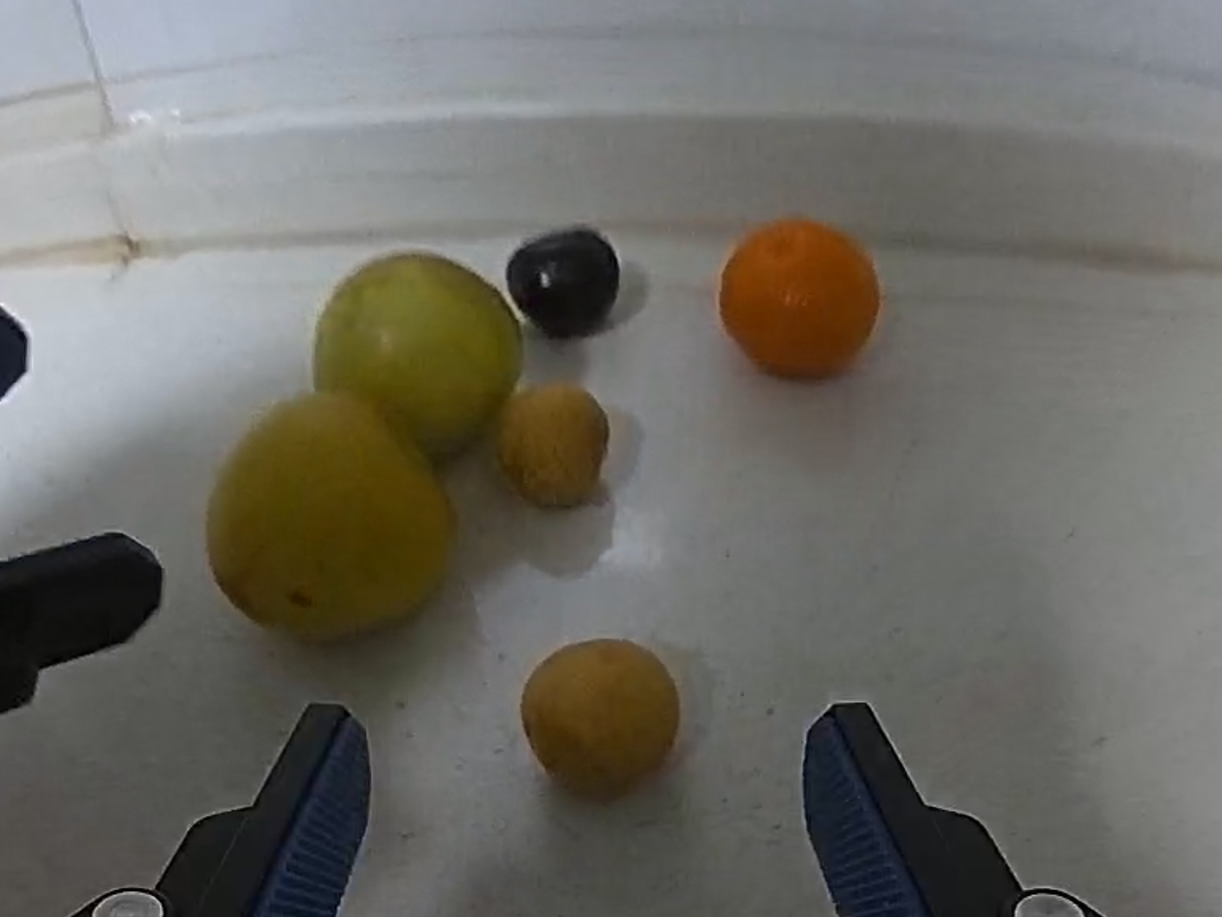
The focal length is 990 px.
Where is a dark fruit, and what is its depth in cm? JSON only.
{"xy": [567, 279], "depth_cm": 24.9}
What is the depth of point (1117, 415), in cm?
22.6
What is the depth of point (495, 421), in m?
0.219
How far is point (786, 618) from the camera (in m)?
0.191
